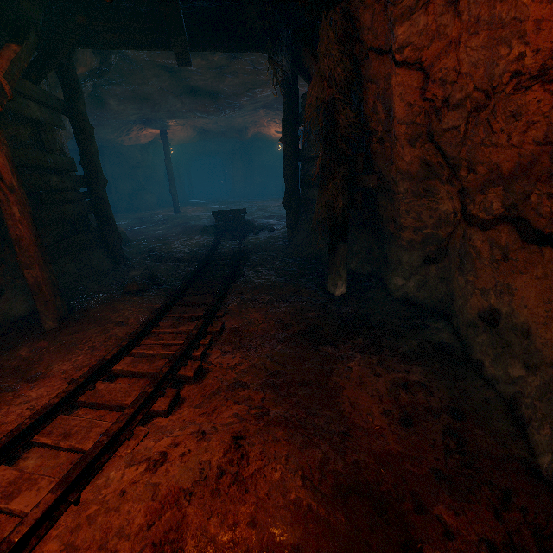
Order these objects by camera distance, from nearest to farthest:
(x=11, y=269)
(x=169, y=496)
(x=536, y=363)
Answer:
(x=169, y=496) → (x=536, y=363) → (x=11, y=269)

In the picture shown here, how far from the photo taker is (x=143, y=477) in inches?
67.7

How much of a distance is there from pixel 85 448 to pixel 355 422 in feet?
6.63

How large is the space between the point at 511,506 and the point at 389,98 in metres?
3.74

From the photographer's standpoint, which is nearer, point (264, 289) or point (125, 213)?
point (264, 289)

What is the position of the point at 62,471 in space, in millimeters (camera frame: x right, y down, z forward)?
(-1446, 1318, 1870)

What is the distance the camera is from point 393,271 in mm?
4133

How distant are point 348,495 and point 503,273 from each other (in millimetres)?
2167

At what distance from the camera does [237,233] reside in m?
9.41

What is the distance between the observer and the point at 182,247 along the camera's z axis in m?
7.55

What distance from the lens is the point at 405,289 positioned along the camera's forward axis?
157 inches

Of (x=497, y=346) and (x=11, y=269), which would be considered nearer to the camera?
(x=497, y=346)

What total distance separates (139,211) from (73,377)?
20.0 meters

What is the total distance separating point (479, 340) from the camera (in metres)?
2.67

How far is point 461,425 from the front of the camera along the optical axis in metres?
2.10

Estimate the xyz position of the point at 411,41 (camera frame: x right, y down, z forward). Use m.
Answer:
(1.26, -2.19, 2.57)

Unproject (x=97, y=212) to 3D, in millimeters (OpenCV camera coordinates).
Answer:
(-3716, -1316, 5730)

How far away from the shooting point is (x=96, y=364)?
2.74 metres

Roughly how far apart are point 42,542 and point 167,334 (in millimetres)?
2138

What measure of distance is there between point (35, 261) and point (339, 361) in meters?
3.98

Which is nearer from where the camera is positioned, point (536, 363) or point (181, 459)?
point (181, 459)

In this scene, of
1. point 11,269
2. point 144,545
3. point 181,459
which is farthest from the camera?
point 11,269

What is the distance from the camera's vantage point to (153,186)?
23828 mm
